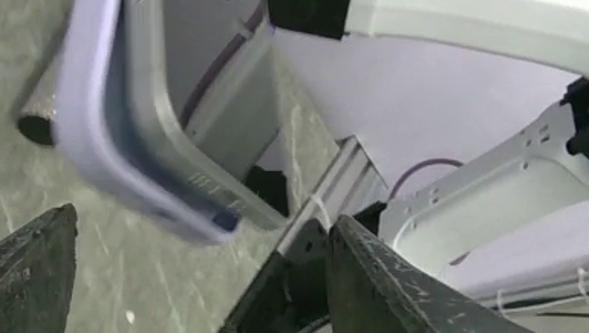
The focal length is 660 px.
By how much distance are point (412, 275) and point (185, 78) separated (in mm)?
73

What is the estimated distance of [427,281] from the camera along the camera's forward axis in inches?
4.15

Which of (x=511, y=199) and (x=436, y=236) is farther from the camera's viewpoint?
(x=436, y=236)

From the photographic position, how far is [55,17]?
562mm

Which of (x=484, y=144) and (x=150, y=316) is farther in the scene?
(x=484, y=144)

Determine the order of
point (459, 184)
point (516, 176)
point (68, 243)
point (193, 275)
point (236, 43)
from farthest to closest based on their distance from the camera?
point (193, 275)
point (459, 184)
point (516, 176)
point (236, 43)
point (68, 243)

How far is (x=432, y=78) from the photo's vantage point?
83.9cm

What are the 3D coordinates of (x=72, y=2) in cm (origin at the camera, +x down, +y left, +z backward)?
(-15.1, 20.3, -58.3)

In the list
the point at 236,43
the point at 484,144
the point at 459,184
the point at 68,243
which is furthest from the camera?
the point at 484,144

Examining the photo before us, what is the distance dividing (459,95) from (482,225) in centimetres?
34.3

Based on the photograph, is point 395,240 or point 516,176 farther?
point 395,240

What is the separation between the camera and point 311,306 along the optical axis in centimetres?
65.8

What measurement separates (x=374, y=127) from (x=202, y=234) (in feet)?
2.460

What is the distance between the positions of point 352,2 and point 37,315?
1.051ft

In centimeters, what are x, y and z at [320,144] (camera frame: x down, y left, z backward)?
(-2.9, -3.1, -85.1)

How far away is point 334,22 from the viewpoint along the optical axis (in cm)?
40.8

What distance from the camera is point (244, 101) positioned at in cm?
18.4

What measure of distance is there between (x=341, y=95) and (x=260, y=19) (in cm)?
68.6

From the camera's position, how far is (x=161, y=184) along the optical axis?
0.148 m

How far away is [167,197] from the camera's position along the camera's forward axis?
152mm

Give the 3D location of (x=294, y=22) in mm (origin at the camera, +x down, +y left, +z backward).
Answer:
(-89, 1, -406)

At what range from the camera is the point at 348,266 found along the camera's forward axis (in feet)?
0.404
